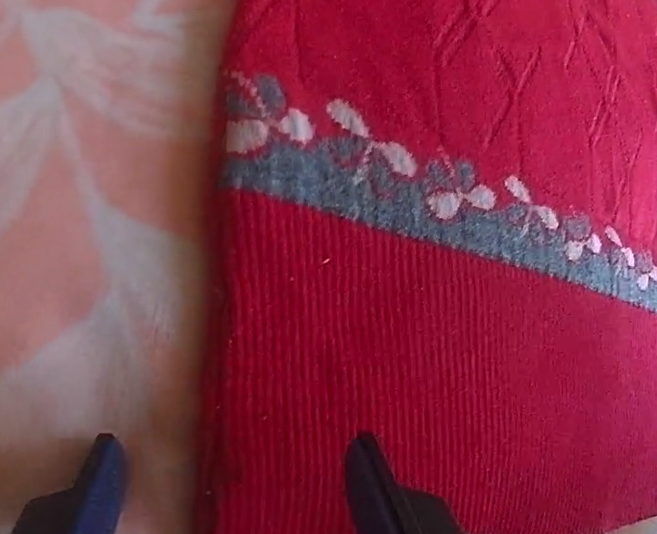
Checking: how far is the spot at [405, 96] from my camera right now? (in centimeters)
About 17.1 cm.
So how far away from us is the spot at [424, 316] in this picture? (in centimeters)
The spot at [424, 316] sits about 16.1 cm away.
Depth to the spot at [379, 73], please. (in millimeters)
The camera is 166 mm from the spot at [379, 73].
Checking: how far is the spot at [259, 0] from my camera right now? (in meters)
0.145 m, roughly.
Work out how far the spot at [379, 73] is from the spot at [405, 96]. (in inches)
I'd say 0.5 in.
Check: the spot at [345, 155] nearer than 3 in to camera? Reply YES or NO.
NO
